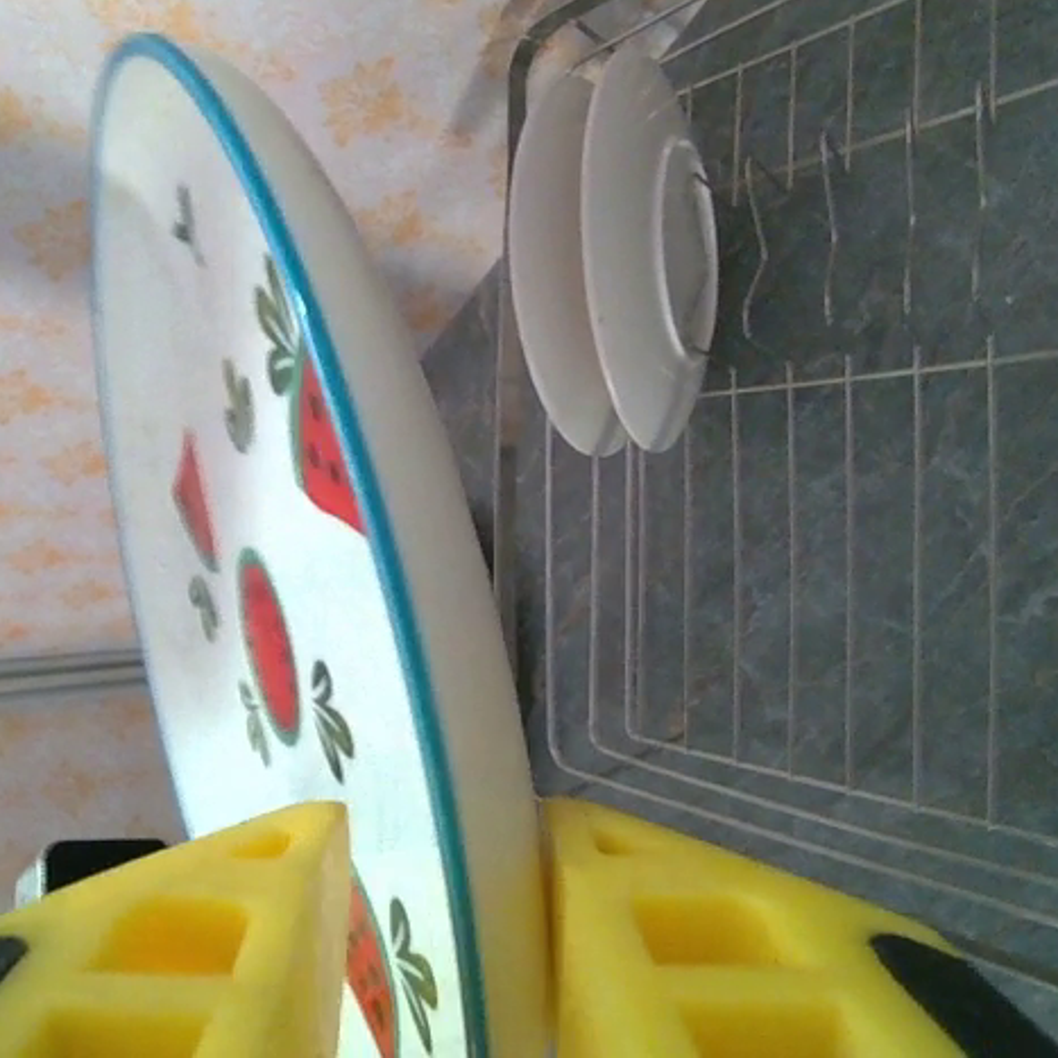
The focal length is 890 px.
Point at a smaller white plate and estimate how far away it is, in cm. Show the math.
Pixel: (544, 243)
Edge pixels: (543, 98), (576, 450)
Span in the image = √((576 - 543)² + (450 - 98)²) = 354 px
Physical span ≈ 15.4 cm
Depth = focal length · physical span / span in the image = 890 · 15.4 / 354 = 38.7 cm
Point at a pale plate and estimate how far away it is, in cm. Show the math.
Pixel: (649, 229)
Edge pixels: (640, 52), (659, 450)
Span in the image = √((659 - 640)² + (450 - 52)²) = 398 px
Physical span ≈ 17.2 cm
Depth = focal length · physical span / span in the image = 890 · 17.2 / 398 = 38.5 cm
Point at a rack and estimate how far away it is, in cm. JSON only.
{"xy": [834, 637], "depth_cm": 44.0}
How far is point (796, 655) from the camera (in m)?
0.456
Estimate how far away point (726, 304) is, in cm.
49.1
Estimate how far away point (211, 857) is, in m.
0.076
